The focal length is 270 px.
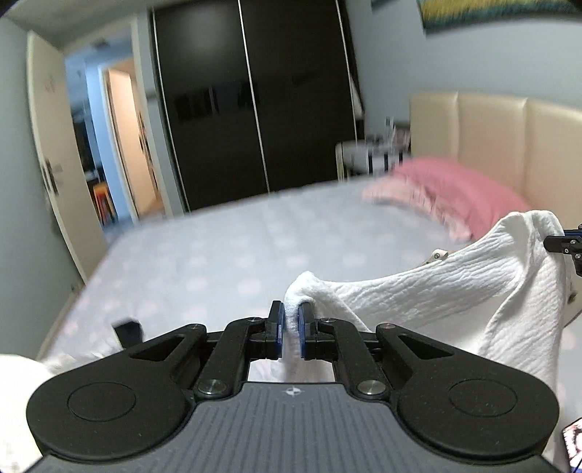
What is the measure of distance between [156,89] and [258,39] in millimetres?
929

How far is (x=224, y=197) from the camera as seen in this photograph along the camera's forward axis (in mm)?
2298

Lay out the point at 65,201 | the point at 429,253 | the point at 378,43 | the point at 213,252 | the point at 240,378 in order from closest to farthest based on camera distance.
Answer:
1. the point at 240,378
2. the point at 429,253
3. the point at 213,252
4. the point at 65,201
5. the point at 378,43

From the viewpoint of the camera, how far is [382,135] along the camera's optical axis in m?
2.001

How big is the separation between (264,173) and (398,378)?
7.594 feet

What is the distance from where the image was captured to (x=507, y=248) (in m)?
0.163

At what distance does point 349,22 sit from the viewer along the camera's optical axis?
6.069 ft

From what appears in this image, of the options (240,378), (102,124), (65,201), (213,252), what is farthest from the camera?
(102,124)

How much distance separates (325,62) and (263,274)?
2048 millimetres

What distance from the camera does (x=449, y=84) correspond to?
120.9 cm

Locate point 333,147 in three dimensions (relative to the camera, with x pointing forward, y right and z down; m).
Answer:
(2.285, 0.363, -0.863)

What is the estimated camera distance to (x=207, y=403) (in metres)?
0.055

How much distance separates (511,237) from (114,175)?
3698 mm

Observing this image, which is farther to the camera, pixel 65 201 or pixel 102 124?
pixel 102 124

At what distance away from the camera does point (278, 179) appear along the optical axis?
2.320 m

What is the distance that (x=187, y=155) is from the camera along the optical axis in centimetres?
208.1

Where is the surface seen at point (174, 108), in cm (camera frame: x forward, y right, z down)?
(188.3, -97.1, -112.5)

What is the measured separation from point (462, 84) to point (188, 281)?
167.7 centimetres

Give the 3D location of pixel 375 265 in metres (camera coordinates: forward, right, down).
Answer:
(0.792, 0.252, 0.062)

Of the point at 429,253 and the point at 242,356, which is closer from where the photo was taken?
the point at 242,356

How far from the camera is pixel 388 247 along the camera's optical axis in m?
0.868

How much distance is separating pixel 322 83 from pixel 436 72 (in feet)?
3.453

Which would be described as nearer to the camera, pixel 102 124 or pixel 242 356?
pixel 242 356
